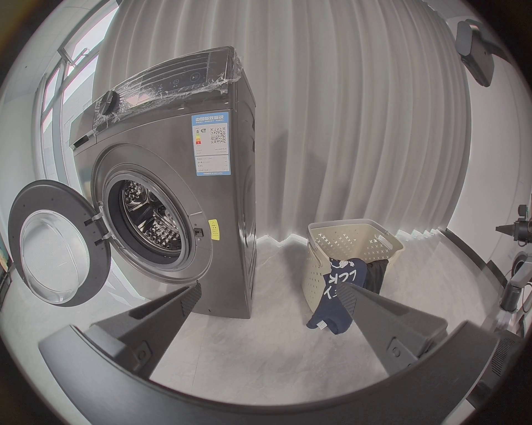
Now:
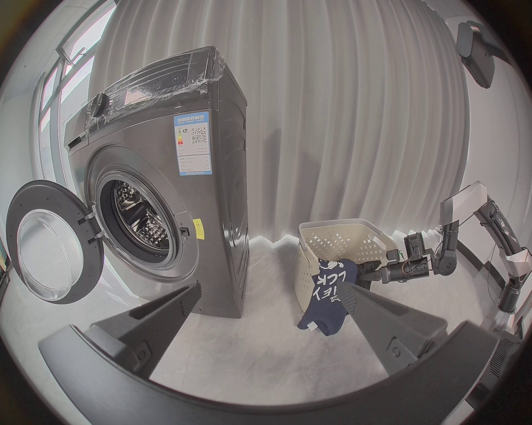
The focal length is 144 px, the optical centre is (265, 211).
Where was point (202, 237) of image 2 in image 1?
[217, 238]
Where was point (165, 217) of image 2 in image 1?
[178, 218]
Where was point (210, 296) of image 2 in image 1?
[221, 297]
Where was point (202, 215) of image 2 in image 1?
[218, 216]
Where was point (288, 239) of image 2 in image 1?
[293, 239]
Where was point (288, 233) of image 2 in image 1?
[293, 233]
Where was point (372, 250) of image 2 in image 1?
[379, 250]
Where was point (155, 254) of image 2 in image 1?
[164, 255]
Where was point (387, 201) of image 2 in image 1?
[391, 201]
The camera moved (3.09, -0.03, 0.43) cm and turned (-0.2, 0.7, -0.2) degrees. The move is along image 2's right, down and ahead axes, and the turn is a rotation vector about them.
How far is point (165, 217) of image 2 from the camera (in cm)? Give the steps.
In image 1: (178, 218)
Lens distortion: too large to triangulate
Depth ≈ 29.6 cm
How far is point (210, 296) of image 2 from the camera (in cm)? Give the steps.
In image 1: (221, 297)
Lens distortion: too large to triangulate
Depth ≈ 43.3 cm
